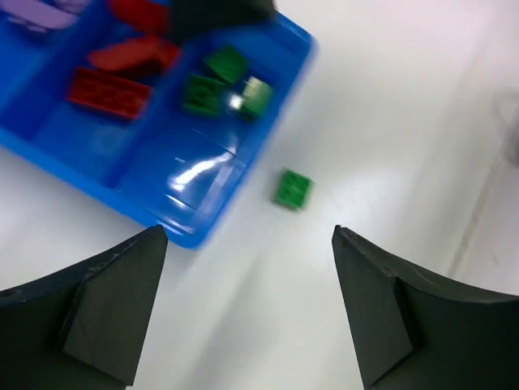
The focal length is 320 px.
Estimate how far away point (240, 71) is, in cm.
30.9
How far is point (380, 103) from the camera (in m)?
0.37
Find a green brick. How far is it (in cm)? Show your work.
Location: (203, 89)
Opposite edges: (199, 115), (207, 77)
Size in the image = √((207 - 199)² + (115 - 77)²) = 39 px
True size ≈ 3.5 cm
Depth = focal length · true size / size in the image = 320 · 3.5 / 39 = 28.7 cm
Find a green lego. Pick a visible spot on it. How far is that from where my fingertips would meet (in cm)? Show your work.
Where the fingertips would meet: pixel (248, 235), depth ≈ 14.9 cm
Green lego: pixel (294, 186), depth ≈ 31.5 cm
Forward = object depth - fingertip depth = 31.5 - 14.9 = 16.6 cm
Right of the fingertips ≈ 3.9 cm
Down from the fingertips ≈ -2.7 cm
Distance = √(forward² + right² + down²) = √(16.6² + 3.9² + (-2.7)²) = 17.3 cm
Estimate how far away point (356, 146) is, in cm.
35.2
